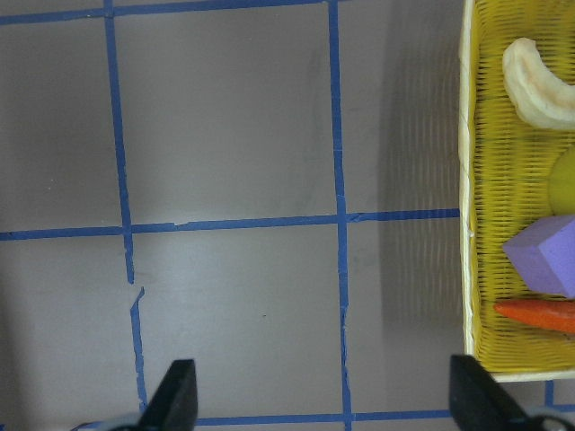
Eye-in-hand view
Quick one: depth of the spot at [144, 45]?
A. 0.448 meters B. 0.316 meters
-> A. 0.448 meters
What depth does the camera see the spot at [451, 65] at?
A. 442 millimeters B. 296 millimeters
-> A. 442 millimeters
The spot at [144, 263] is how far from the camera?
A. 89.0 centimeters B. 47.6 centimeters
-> B. 47.6 centimeters
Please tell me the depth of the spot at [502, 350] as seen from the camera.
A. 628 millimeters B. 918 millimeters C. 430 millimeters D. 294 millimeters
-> C. 430 millimeters
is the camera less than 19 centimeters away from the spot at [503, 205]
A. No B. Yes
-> A. No
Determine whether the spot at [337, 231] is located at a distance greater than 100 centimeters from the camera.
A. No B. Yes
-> A. No
